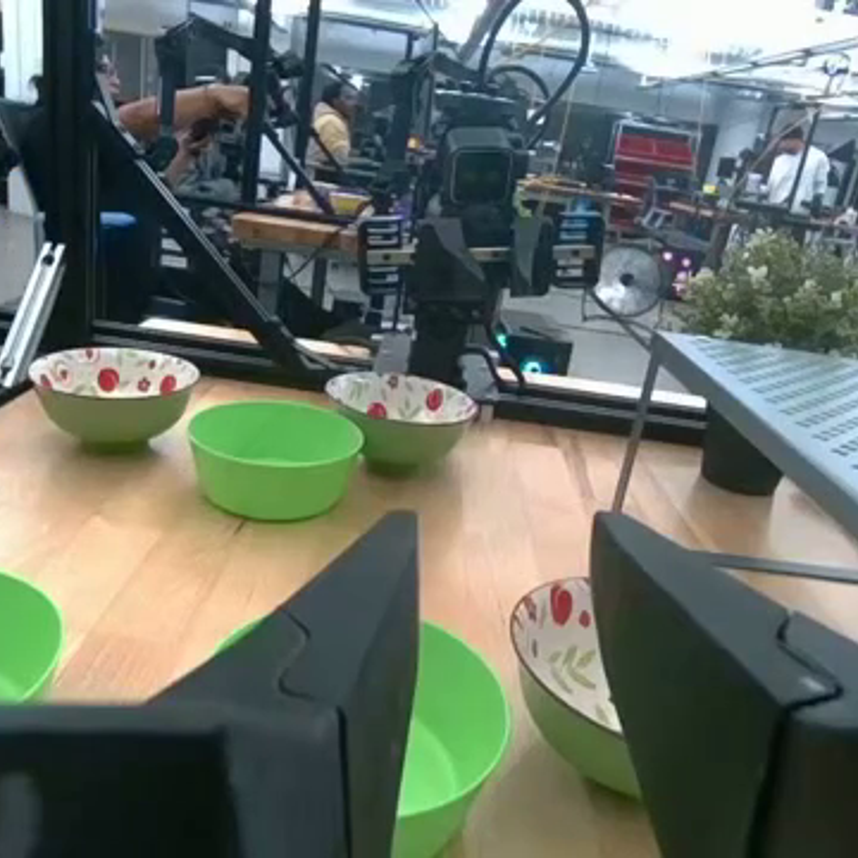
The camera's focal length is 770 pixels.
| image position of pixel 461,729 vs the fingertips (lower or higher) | Lower. |
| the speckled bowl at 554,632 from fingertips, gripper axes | Right 0.048 m / down 0.152 m / forward 0.198 m. |
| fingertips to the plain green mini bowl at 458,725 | 0.228 m. |
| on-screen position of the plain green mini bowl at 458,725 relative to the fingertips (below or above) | Below. |
